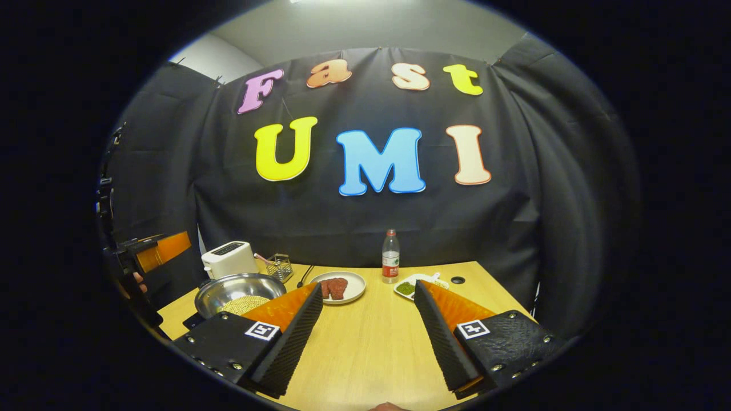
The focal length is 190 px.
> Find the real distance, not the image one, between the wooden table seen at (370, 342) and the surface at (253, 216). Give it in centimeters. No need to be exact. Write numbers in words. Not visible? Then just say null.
Seventy-seven centimetres.
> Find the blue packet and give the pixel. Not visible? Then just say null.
null
